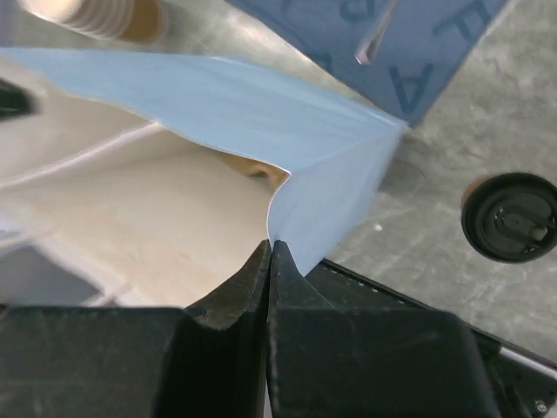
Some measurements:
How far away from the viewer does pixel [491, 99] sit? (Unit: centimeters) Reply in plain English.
The range from the camera to pixel [491, 99] is 38.9 cm.

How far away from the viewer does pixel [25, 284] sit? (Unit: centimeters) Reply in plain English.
The range from the camera to pixel [25, 284] is 69.4 cm.

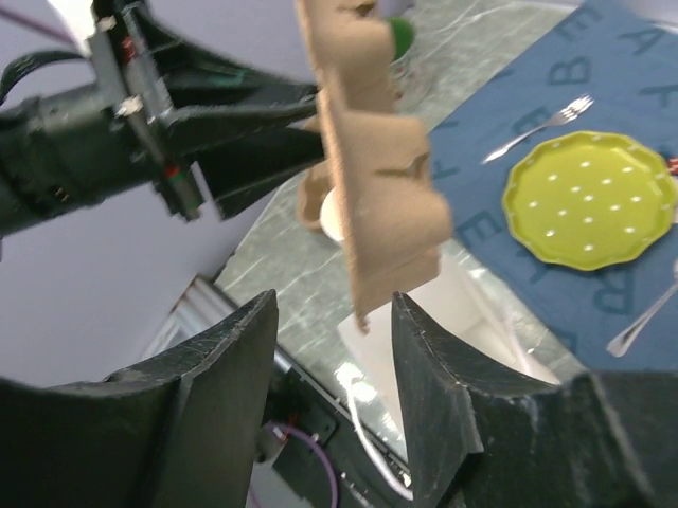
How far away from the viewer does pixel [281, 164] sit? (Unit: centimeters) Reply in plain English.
The range from the camera to pixel [281, 164] is 23.1 cm.

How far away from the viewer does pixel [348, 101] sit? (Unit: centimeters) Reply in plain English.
The range from the camera to pixel [348, 101] is 21.9 cm.

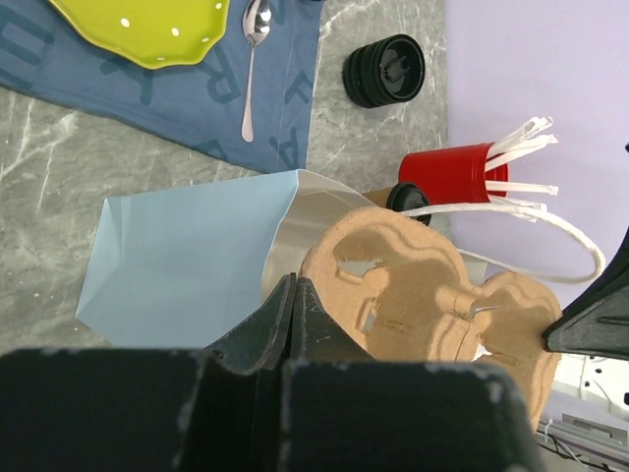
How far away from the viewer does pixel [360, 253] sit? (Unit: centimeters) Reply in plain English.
The range from the camera to pixel [360, 253] is 19.0 cm.

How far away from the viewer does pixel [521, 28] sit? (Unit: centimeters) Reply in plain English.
The range from the camera to pixel [521, 28] is 73.5 cm.

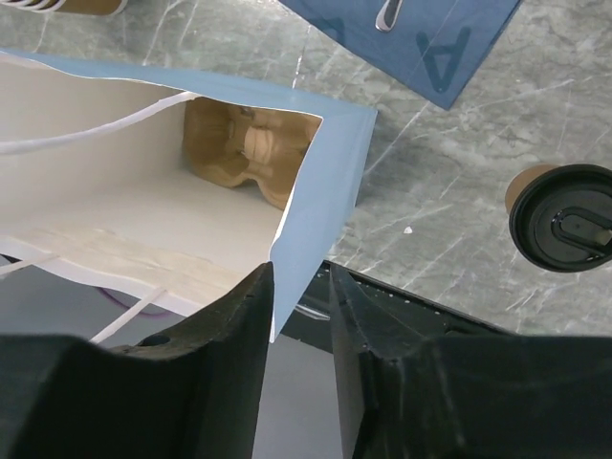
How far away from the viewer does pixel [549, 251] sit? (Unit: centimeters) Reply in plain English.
The range from the camera to pixel [549, 251] is 29.8 cm.

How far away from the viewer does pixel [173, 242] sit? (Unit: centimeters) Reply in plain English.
The range from the camera to pixel [173, 242] is 26.9 cm.

